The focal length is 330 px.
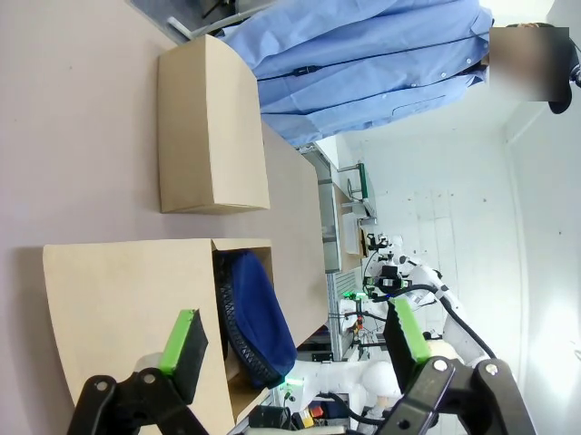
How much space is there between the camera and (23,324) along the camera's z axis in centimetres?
20.6

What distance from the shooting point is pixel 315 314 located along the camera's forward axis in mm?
1025

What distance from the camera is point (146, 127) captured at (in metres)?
0.40

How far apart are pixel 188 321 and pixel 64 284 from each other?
17.1 centimetres

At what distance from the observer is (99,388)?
0.08 metres

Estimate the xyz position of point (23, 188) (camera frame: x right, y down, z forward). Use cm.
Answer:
(-23.9, -3.1, 22.4)

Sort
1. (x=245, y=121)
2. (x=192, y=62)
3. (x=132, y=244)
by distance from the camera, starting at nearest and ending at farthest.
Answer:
(x=132, y=244), (x=192, y=62), (x=245, y=121)

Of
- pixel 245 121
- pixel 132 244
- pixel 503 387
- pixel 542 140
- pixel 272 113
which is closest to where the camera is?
pixel 503 387

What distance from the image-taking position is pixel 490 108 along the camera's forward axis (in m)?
2.66

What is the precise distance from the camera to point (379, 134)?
10.877 ft

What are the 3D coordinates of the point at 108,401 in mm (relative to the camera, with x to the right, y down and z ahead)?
(-55, 55, 79)

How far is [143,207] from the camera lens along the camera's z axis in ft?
1.26

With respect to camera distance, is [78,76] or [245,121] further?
[245,121]

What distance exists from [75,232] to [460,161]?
11.638ft

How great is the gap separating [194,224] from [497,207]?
3.41 m

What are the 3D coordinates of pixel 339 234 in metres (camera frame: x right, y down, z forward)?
(0.312, 0.076, 2.093)

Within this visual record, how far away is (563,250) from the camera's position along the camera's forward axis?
2.18 m

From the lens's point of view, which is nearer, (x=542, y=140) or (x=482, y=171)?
(x=542, y=140)

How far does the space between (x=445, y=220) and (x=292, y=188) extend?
2.72 m

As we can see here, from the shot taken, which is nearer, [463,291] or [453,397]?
[453,397]

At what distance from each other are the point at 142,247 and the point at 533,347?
3671mm

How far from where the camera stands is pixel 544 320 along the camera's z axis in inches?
94.51

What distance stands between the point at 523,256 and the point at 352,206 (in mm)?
2128
